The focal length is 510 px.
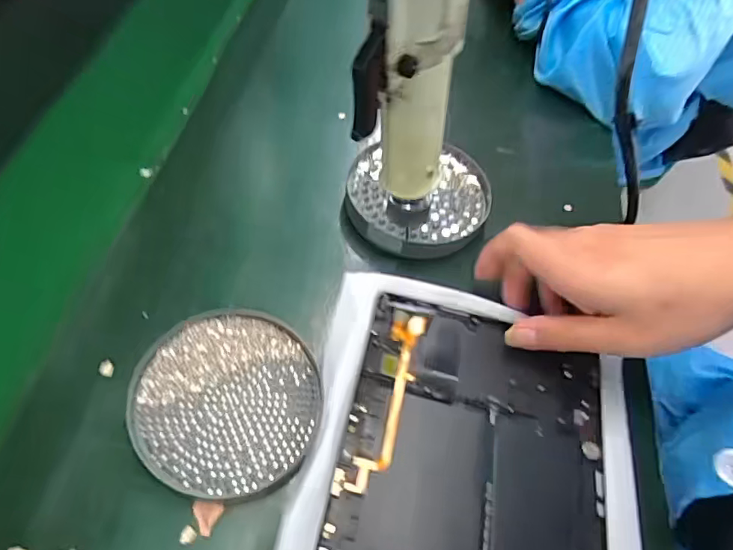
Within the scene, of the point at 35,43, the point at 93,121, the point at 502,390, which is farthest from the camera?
the point at 35,43

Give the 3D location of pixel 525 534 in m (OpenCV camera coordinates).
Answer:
(0.088, 0.146, 0.291)

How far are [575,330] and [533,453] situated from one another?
80 millimetres

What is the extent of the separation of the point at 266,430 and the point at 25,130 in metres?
0.607

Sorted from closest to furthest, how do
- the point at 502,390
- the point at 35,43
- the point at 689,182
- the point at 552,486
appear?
the point at 552,486 < the point at 502,390 < the point at 35,43 < the point at 689,182

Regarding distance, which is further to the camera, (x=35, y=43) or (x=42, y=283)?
(x=35, y=43)

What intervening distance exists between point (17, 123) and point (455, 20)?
0.665m

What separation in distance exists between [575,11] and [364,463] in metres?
0.468

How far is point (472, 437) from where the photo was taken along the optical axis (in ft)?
1.049

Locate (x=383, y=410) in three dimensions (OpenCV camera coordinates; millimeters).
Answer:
(10, 86, 324)

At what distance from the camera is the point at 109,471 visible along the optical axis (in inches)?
11.23

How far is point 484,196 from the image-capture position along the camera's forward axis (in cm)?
42.6

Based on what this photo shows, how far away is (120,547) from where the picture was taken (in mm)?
267

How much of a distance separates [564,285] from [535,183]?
0.172m

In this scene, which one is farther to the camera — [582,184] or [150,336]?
[582,184]

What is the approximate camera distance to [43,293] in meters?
0.449

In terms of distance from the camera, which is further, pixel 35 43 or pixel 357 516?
pixel 35 43

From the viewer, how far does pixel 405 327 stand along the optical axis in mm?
355

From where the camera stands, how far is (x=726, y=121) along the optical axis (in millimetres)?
816

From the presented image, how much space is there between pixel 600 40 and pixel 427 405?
15.09 inches

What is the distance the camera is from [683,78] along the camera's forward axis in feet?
1.557

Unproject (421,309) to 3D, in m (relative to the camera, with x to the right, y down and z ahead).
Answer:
(0.039, 0.025, 0.363)

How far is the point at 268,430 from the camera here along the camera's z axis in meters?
0.302
